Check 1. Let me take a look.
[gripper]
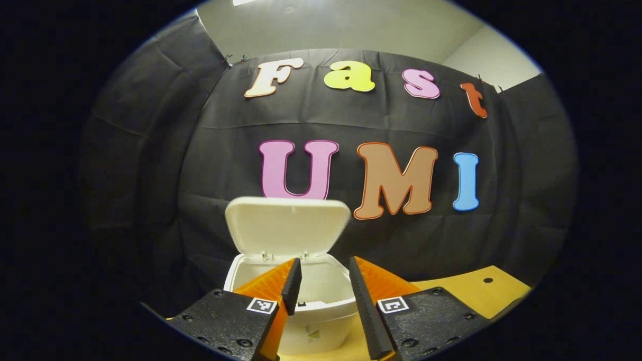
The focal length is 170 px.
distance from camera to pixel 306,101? Approx. 24.1 in.
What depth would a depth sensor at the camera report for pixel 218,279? Approx. 23.2 in.
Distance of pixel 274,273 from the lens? Approx. 4.1 in.
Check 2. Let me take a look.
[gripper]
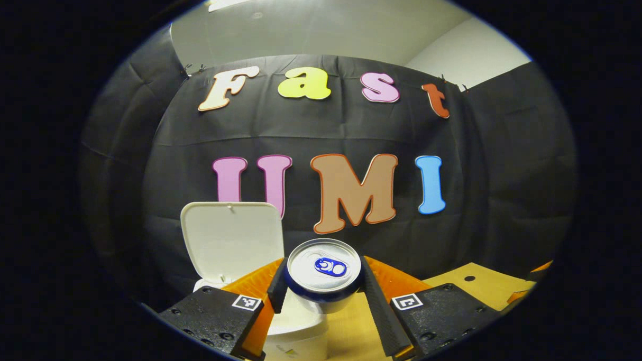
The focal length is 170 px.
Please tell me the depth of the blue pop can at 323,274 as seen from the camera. Approx. 4.2 in.
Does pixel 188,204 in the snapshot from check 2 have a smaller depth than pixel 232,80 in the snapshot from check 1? Yes.
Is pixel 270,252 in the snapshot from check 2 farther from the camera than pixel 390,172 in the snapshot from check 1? No.
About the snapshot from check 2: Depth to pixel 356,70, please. Approx. 24.5 in.
